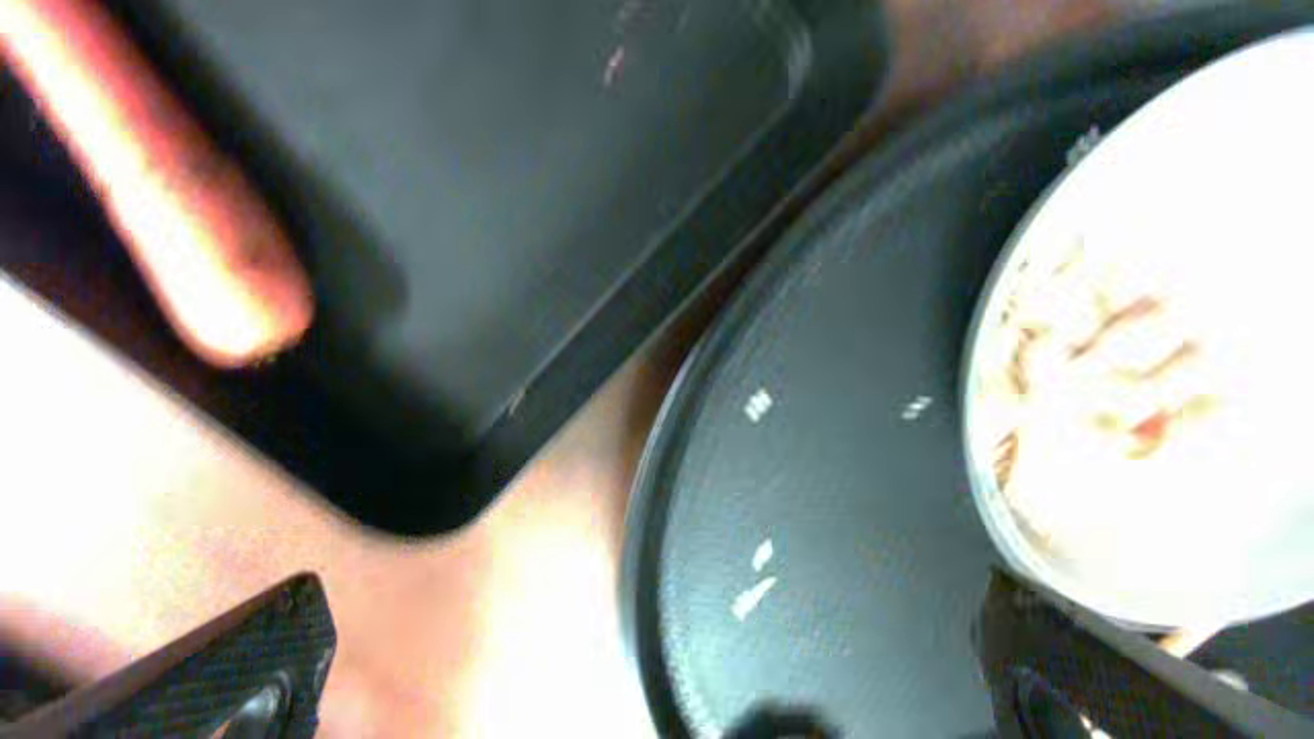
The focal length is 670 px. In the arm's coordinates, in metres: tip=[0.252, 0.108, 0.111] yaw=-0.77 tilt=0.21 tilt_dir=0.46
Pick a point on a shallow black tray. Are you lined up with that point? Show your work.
Shallow black tray: pixel (526, 157)
Going straight down, the gripper lands at: (628, 380)
Gap right in the image ≈ -0.029 m
Gap up in the image ≈ 0.068 m
Image right, in the arm's axes = (cos(yaw), sin(yaw)) = (cos(-0.77), sin(-0.77)) = (0.718, -0.696)
Image up, in the arm's axes = (-sin(yaw), cos(yaw)) = (0.696, 0.718)
Move = gap right × image right + gap up × image up = -0.029 × (0.718, -0.696) + 0.068 × (0.696, 0.718) = (0.027, 0.069) m
Goal = tip + move = (0.252, 0.108) + (0.027, 0.069) = (0.279, 0.177) m
Length of the move = √(0.027² + 0.069²) = 0.074 m
Lined up (within 0.02 m)? 0.074 ≥ 0.02, so no
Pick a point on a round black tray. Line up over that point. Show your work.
Round black tray: pixel (809, 637)
Going straight down, the gripper lands at: (628, 380)
Gap right in the image ≈ 0.066 m
Gap up in the image ≈ -0.099 m
Image right, in the arm's axes = (cos(yaw), sin(yaw)) = (cos(-0.77), sin(-0.77)) = (0.718, -0.696)
Image up, in the arm's axes = (-sin(yaw), cos(yaw)) = (0.696, 0.718)
Move = gap right × image right + gap up × image up = 0.066 × (0.718, -0.696) + (-0.099) × (0.696, 0.718) = (-0.022, -0.117) m
Goal = tip + move = (0.252, 0.108) + (-0.022, -0.117) = (0.230, -0.009) m
Length of the move = √((-0.022)² + (-0.117)²) = 0.119 m
Lined up before moving (within 0.02 m)? 0.119 ≥ 0.02, so no
